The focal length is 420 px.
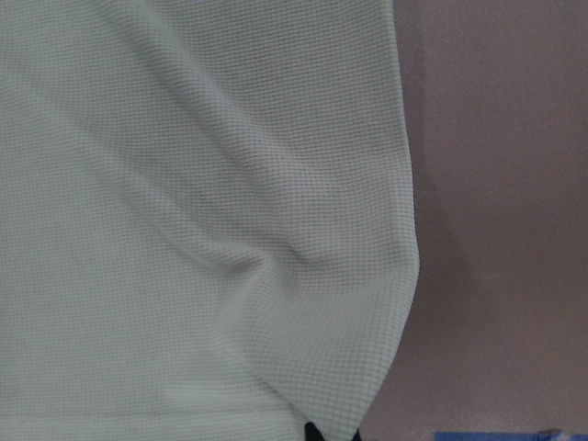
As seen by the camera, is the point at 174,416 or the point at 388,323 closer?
the point at 388,323

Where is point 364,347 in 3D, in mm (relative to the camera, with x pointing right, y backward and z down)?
(26, -162, 49)

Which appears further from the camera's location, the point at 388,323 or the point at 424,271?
the point at 424,271

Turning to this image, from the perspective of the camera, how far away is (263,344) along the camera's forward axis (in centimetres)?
19.2

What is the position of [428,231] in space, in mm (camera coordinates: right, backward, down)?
(63, -200, 6)

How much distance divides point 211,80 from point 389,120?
0.086 meters

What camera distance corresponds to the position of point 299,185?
0.651 ft

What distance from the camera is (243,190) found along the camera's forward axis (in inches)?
8.05

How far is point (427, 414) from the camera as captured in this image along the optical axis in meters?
0.203

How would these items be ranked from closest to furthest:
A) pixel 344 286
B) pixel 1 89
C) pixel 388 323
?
pixel 388 323, pixel 344 286, pixel 1 89

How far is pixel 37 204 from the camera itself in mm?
219

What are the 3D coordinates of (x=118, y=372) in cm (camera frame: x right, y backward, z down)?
(-9.0, -21.7, 7.8)

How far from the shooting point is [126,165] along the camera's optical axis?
0.211 metres

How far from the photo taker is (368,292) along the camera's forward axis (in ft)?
0.622

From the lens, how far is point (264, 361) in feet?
0.615

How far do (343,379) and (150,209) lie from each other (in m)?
0.122

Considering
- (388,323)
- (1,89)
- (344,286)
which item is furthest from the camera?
(1,89)

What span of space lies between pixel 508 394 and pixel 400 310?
7.4 centimetres

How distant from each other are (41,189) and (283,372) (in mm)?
154

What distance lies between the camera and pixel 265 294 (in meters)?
0.203

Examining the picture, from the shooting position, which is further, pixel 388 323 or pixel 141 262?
pixel 141 262

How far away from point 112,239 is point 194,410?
95 mm

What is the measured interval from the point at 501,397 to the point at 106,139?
228mm
